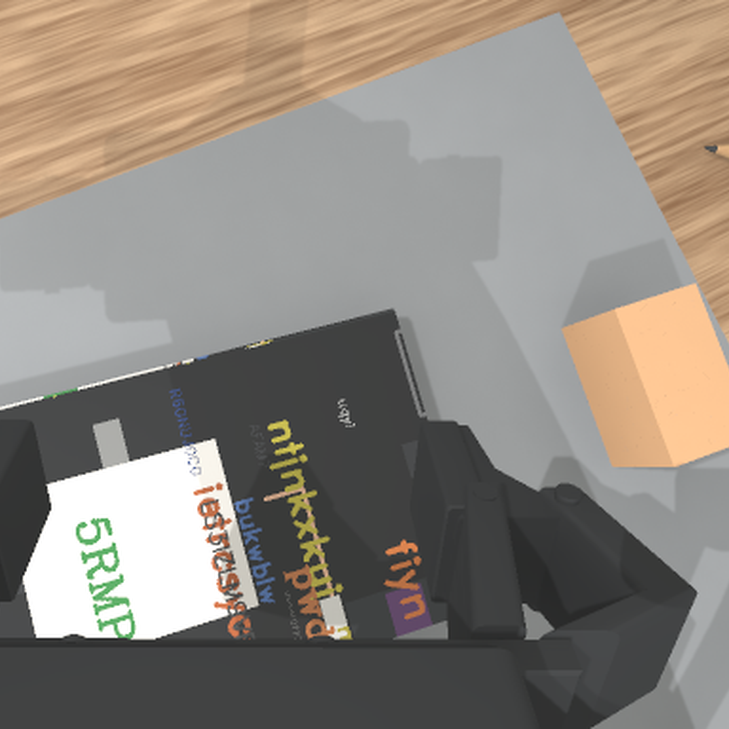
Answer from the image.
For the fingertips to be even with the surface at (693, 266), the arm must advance 17.2 cm.
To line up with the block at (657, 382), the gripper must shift right.
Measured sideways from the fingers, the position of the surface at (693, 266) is 19.8 cm to the right.
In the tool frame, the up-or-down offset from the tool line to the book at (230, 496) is 7.4 cm down.
